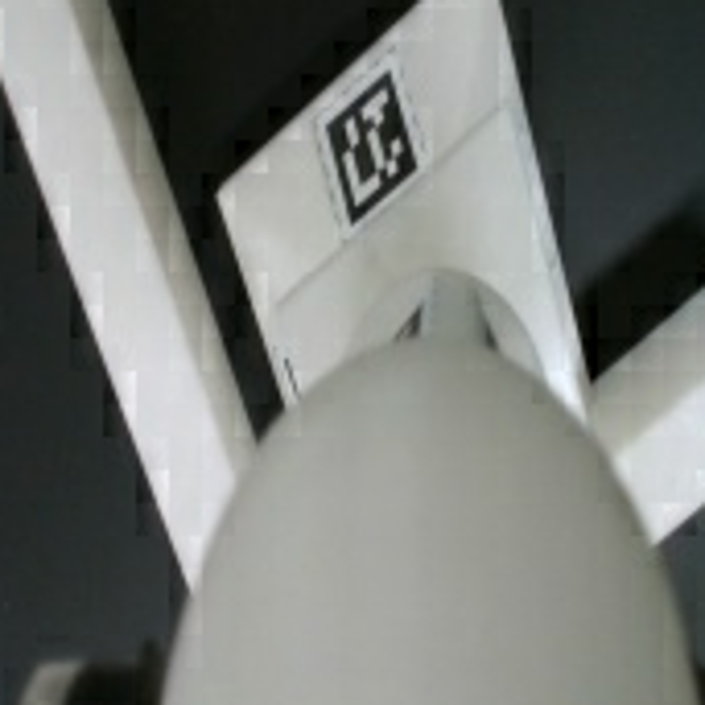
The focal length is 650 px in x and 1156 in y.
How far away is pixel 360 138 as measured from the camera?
0.18 m

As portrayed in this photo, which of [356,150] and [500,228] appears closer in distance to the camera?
[500,228]

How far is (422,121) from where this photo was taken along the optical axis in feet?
0.59

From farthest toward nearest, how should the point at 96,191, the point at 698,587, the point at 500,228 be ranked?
the point at 698,587 > the point at 96,191 > the point at 500,228

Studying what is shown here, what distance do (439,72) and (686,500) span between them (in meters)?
0.10

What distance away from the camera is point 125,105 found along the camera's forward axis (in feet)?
0.58

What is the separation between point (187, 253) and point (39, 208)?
0.149 feet

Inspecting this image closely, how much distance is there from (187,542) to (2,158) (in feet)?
0.28

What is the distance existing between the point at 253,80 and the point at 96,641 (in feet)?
0.38

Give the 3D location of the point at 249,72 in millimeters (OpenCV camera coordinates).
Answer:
(-30, -46, 192)

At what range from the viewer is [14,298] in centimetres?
20.0

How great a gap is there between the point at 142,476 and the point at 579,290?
5.64 inches

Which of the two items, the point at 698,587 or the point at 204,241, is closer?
the point at 204,241

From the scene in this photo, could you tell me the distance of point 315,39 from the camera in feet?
0.63

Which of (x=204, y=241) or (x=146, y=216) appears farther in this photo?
(x=204, y=241)

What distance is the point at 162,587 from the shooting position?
0.22 m

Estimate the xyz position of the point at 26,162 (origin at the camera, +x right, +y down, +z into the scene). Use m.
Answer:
(-0.095, -0.031, 0.194)

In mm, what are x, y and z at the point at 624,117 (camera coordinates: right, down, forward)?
(83, -41, 198)

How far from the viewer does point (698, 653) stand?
0.23 metres

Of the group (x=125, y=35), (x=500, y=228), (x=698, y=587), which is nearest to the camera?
(x=500, y=228)

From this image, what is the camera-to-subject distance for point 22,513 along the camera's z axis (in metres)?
0.21

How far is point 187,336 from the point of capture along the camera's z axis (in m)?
0.17

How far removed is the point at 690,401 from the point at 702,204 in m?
0.04
